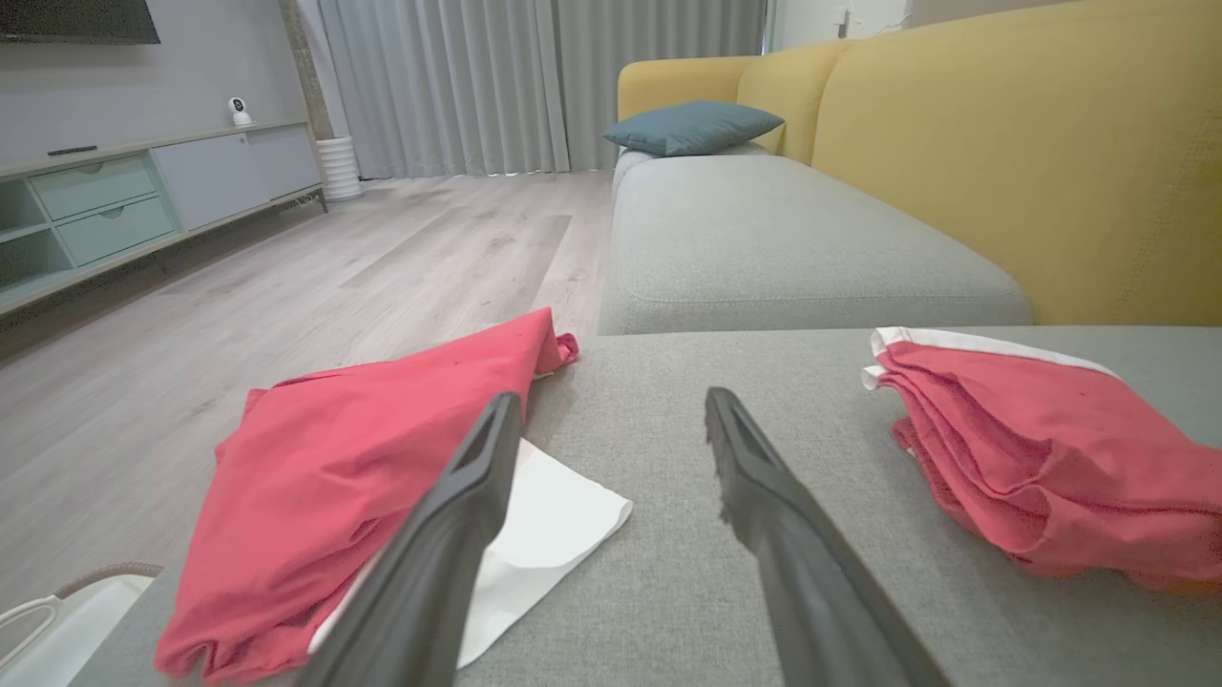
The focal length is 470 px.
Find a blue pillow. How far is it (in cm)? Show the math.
Location: (698, 127)
Edges: (603, 136), (782, 120)
Apparent size = sqrt((782 - 603)^2 + (136 - 120)^2) = 180 px
Actual size ≈ 64.5 cm
Depth = focal length * actual size / apparent size = 470 * 64.5 / 180 = 168.4 cm
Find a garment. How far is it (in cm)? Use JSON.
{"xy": [332, 456], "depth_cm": 22.9}
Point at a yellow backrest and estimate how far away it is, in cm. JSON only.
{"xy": [1024, 122], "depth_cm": 63.3}
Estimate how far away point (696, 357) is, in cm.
39.1
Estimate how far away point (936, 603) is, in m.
0.19
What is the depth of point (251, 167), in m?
2.13
